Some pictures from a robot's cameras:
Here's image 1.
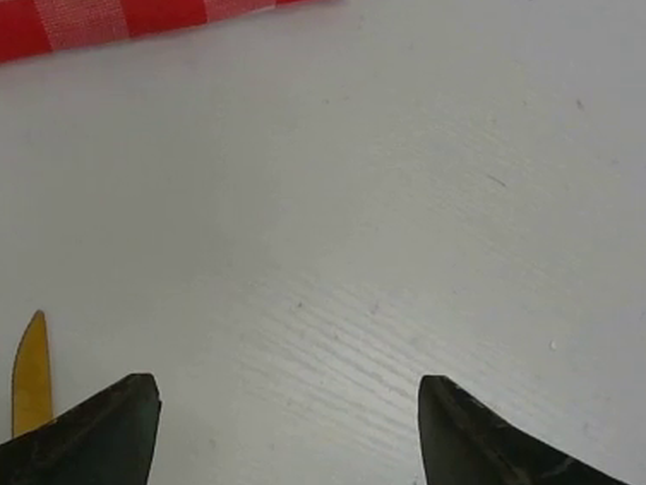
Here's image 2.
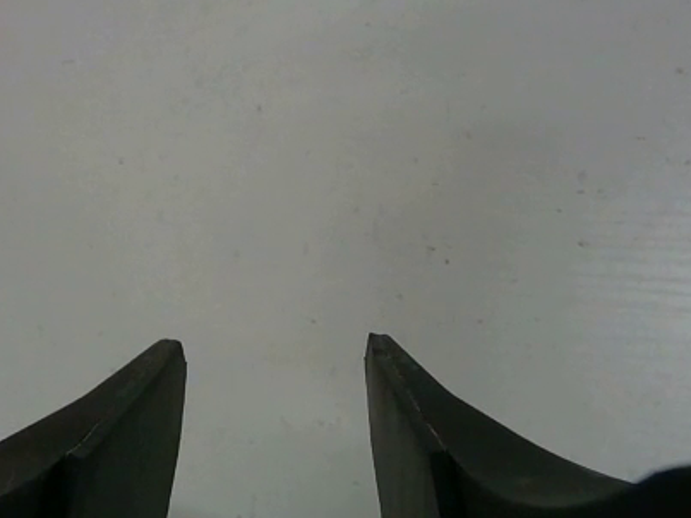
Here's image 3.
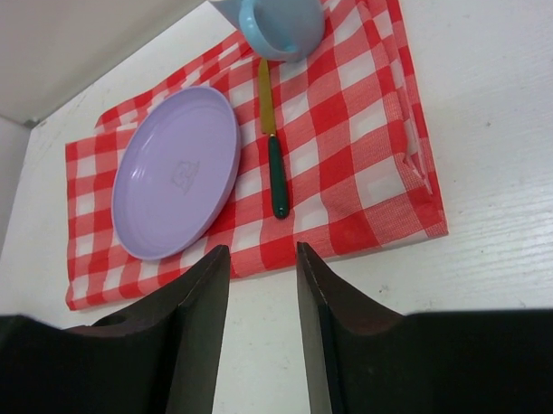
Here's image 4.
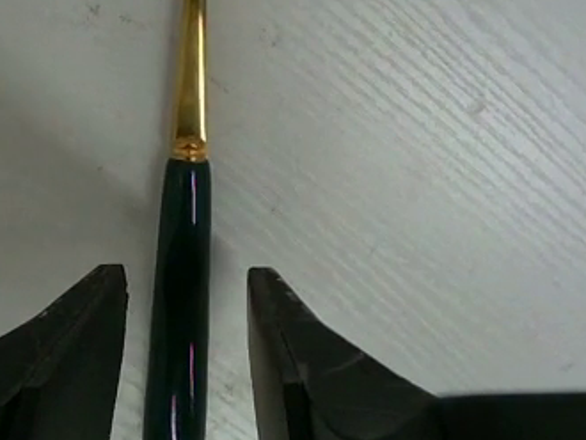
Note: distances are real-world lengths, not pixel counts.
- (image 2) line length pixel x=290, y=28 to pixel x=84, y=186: 132 millimeters
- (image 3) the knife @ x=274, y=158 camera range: 320 millimeters
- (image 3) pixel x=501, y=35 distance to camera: 255 millimeters
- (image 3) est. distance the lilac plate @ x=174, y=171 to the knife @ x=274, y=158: 148 millimeters
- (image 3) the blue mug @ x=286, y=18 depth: 300 millimeters
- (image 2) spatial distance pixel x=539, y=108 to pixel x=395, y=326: 91 millimeters
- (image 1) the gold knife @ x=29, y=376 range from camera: 252 millimeters
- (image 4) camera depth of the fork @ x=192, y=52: 148 millimeters
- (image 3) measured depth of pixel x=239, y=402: 292 millimeters
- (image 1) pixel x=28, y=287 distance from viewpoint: 260 millimeters
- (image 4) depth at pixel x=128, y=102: 151 millimeters
